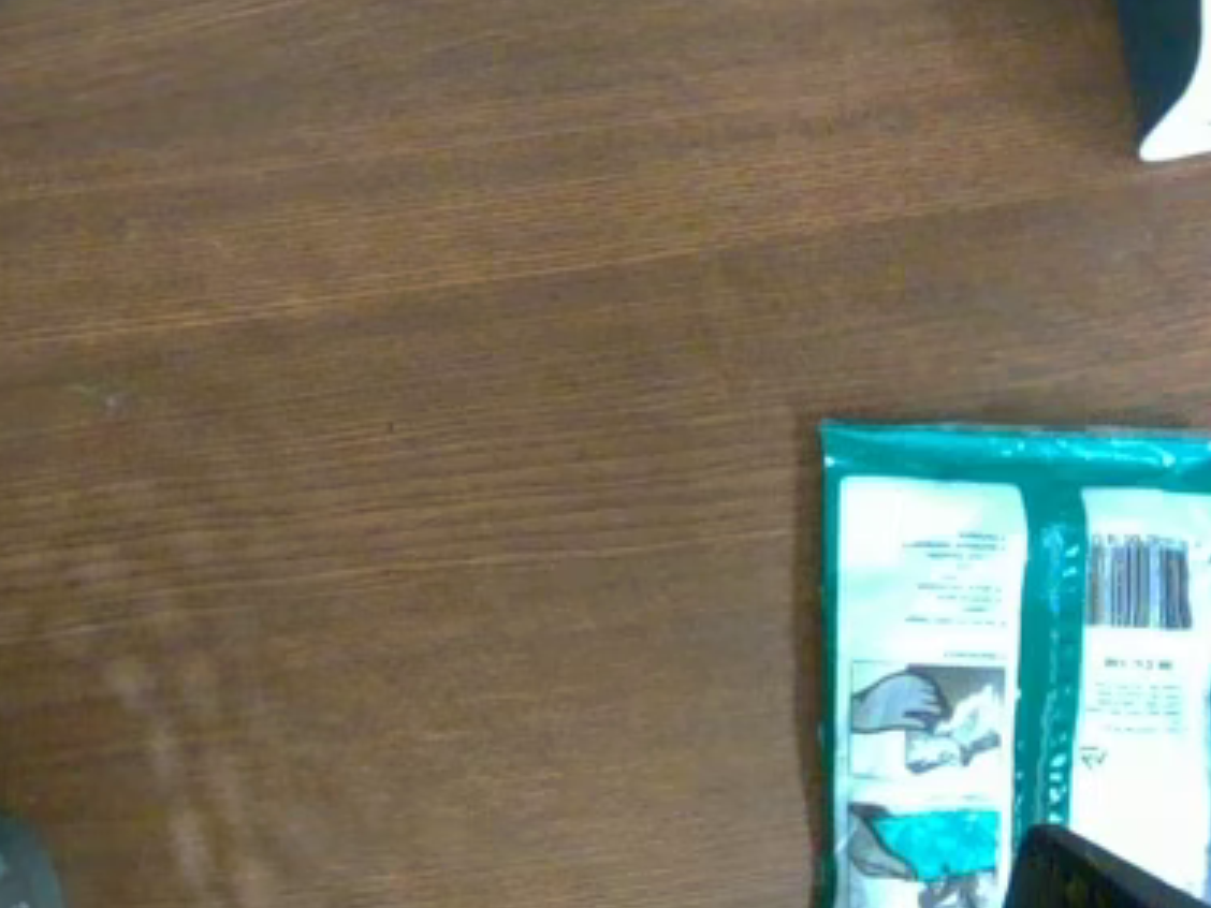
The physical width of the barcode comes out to 32 mm.
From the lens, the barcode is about 345 mm away.
